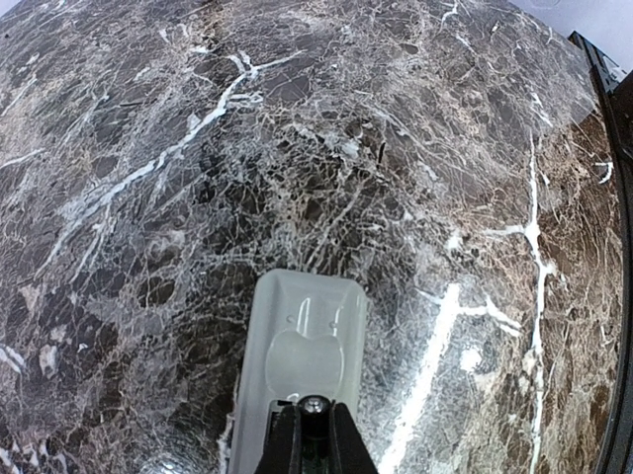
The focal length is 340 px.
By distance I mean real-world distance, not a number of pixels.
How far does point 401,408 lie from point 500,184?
157 millimetres

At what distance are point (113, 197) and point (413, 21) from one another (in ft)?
0.984

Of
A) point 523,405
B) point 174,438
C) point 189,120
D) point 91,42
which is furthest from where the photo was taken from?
point 91,42

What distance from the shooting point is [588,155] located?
23.8 cm

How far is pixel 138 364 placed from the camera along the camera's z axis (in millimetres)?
135

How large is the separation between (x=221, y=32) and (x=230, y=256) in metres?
0.185

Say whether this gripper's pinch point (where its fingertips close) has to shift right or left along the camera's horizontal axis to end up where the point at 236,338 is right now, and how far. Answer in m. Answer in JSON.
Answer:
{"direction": "left", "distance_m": 0.034}

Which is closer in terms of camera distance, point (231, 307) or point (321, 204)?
point (231, 307)

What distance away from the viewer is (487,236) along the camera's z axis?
184 mm

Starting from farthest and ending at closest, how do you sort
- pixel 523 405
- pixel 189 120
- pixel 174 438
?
pixel 189 120, pixel 523 405, pixel 174 438

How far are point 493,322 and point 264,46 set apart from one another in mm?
239

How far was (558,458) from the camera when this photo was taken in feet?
0.443

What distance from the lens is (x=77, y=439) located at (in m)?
0.115

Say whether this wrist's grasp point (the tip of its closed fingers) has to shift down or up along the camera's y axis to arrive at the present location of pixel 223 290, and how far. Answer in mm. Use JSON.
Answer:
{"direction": "up", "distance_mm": 30}

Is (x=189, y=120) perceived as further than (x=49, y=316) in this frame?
Yes

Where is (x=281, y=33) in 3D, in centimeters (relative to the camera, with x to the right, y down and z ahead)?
(-2.1, -16.1, 23.3)

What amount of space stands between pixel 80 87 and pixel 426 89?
25.7 centimetres

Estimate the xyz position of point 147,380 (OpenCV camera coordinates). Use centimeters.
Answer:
(-7.2, 6.4, 13.3)

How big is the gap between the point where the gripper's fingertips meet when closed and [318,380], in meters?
0.030

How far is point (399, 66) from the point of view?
23.4 centimetres

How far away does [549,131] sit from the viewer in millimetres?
238

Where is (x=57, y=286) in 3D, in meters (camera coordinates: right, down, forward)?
(-0.129, 0.025, 0.141)

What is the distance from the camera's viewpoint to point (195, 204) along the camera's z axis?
0.168 metres

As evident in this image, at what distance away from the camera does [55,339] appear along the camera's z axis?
0.131 metres

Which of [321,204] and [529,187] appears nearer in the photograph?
[321,204]

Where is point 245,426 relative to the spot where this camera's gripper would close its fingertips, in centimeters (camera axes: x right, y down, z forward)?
(-2.6, 1.7, 2.2)

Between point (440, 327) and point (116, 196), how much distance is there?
0.185 m
